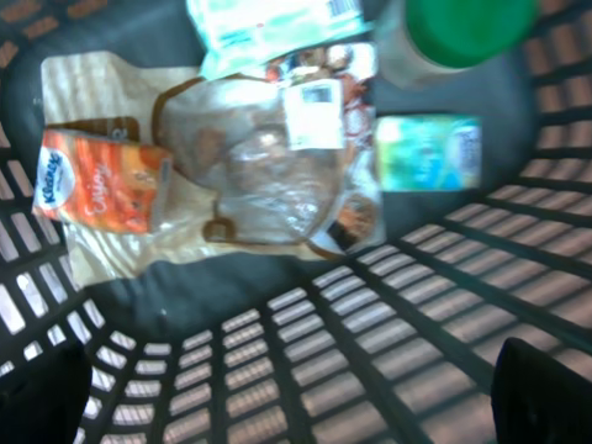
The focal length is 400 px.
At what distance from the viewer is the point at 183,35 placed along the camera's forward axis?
0.28 m

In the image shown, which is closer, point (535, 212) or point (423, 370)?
point (423, 370)

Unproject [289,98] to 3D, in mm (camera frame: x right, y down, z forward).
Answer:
(-5, -86, 279)

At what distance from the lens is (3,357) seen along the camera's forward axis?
0.18 metres

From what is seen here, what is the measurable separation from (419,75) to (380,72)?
36 mm

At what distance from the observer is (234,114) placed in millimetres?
279

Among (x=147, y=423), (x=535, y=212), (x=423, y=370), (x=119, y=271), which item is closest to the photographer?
(x=423, y=370)

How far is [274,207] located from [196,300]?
3.71 inches

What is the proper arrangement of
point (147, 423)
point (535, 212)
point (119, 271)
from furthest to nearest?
point (119, 271), point (535, 212), point (147, 423)

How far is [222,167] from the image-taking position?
277 mm

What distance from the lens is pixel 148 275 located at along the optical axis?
0.964 ft

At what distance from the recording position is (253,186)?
279mm

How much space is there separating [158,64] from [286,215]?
14.3 cm

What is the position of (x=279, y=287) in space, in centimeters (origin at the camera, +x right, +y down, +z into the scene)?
(-1.3, 5.0, 30.3)

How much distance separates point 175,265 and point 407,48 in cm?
21.6

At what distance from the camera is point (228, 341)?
0.854 feet

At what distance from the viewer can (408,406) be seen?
15.3cm

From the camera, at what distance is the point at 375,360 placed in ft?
0.61

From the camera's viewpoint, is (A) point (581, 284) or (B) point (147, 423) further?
(B) point (147, 423)

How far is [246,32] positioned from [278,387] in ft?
0.71

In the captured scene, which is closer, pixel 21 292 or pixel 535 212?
pixel 21 292

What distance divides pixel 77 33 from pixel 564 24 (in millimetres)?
321

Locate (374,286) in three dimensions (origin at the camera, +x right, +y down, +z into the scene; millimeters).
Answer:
(48, 40, 252)
